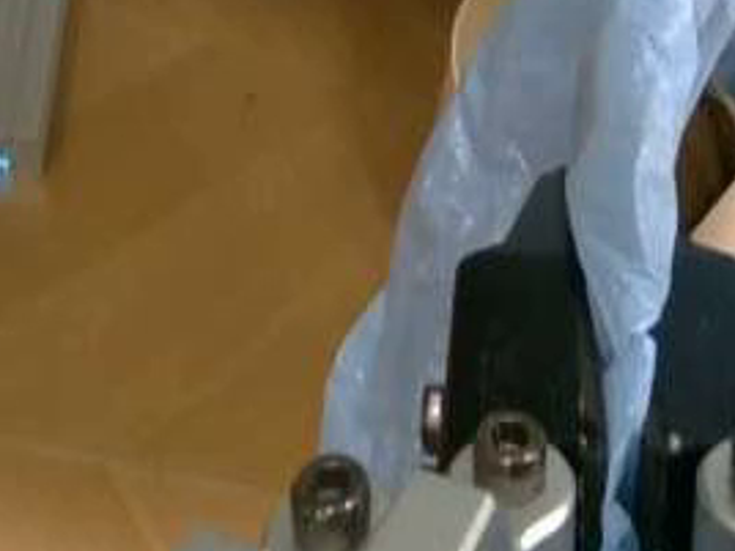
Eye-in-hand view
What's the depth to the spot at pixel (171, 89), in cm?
102.9
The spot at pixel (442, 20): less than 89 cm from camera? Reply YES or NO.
NO
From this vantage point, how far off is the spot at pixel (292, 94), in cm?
105.9
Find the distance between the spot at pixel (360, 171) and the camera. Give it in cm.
103.8
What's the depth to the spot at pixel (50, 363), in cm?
89.4
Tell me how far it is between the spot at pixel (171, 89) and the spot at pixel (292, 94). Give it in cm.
13.2
